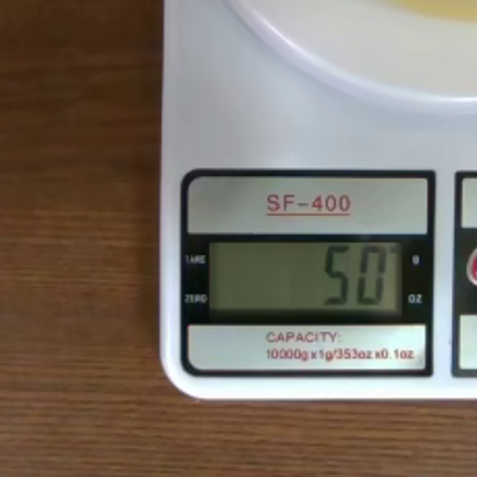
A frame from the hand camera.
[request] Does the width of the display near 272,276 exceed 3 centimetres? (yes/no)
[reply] no
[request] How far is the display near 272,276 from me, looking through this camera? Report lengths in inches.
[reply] 7.2 inches
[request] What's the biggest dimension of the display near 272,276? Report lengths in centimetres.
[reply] 5.1 centimetres
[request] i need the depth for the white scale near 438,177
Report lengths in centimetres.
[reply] 18.3 centimetres
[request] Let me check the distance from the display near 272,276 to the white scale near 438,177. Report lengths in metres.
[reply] 0.052 metres
